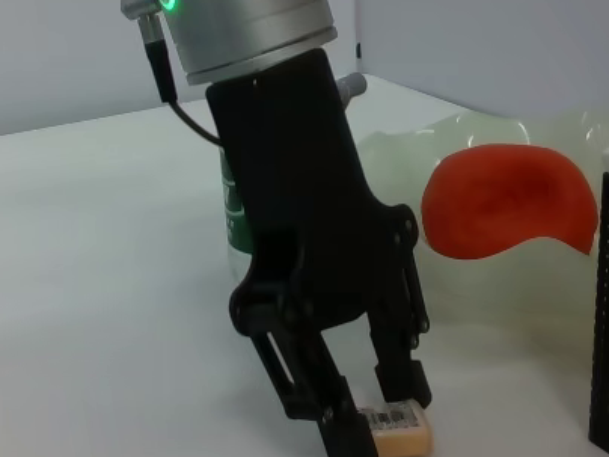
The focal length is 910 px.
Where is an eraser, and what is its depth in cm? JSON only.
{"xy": [400, 429], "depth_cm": 35.5}
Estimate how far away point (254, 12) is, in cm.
30.5
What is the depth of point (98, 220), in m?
0.621
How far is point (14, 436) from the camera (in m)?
0.391
